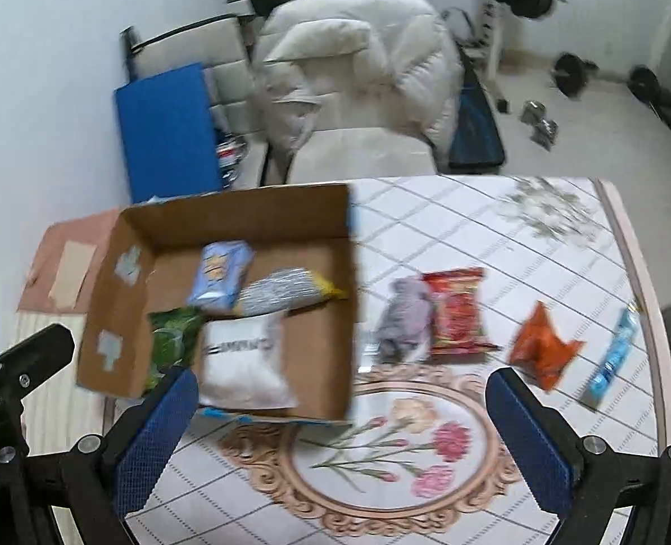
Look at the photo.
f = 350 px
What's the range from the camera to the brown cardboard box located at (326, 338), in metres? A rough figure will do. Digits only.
0.42
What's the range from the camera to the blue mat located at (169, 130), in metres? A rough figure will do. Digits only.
0.87
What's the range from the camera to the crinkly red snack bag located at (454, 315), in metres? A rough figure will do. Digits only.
0.39
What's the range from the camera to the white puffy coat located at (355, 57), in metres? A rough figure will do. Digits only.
0.80
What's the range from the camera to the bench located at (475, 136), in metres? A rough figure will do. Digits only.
1.34
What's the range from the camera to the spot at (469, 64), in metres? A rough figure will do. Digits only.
1.50
